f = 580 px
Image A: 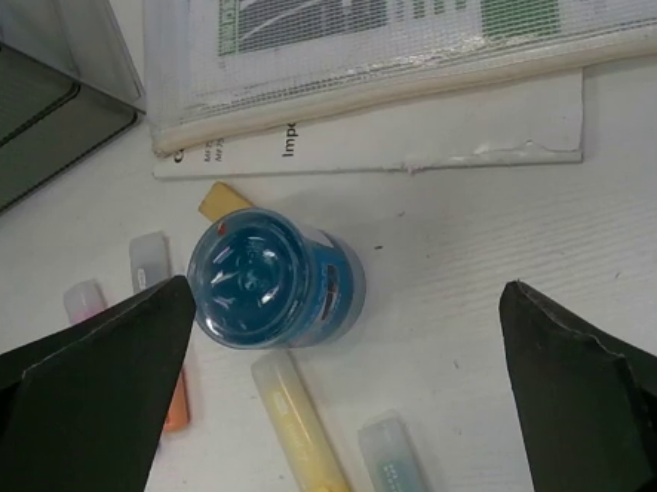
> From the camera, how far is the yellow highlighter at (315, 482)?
30.1 centimeters
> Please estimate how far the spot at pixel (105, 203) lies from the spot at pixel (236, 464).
19.2 centimeters
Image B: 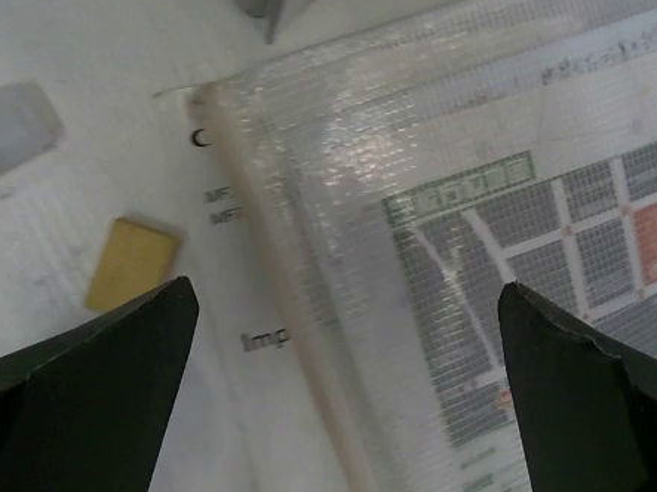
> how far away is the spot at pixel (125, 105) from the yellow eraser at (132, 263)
5.6 centimeters
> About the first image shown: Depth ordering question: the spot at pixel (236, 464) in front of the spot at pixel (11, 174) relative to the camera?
Yes
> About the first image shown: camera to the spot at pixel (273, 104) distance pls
35.3 centimeters
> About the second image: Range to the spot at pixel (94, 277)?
20.6 centimeters
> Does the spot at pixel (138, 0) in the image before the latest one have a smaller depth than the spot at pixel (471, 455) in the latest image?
No
